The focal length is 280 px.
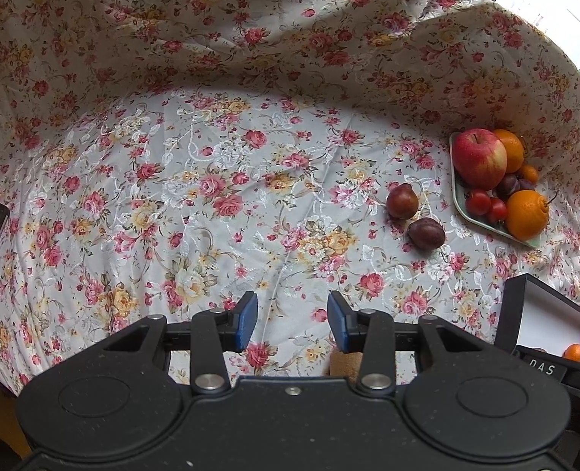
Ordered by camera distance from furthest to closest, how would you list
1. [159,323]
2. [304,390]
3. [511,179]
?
[511,179] > [159,323] > [304,390]

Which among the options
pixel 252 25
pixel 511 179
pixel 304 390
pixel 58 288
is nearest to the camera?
pixel 304 390

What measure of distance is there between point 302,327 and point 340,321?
0.151 metres

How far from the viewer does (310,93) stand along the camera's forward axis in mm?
342

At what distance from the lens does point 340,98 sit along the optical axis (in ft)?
1.120

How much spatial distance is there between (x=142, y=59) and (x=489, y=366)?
441mm

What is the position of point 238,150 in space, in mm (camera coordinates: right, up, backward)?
(-57, 94, -301)

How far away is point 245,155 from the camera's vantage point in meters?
0.299

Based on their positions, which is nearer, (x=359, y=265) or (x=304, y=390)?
(x=304, y=390)

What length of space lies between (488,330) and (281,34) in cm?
42.1

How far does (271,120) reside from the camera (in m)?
0.320

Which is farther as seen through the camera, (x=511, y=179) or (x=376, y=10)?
(x=511, y=179)

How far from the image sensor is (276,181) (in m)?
0.292

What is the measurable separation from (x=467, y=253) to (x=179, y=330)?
1.053 feet

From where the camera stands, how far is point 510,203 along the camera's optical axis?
290mm

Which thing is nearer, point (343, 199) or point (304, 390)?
point (304, 390)

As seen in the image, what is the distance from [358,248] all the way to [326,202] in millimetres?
57

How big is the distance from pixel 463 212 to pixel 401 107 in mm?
163

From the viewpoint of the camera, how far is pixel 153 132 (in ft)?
0.985

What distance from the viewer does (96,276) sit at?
0.785 ft

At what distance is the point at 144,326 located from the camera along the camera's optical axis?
0.087 meters

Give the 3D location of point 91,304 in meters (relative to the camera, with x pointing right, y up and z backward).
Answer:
(-0.201, -0.070, -0.229)

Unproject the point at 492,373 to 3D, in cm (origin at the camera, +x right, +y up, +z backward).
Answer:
(5.2, -3.6, -5.3)
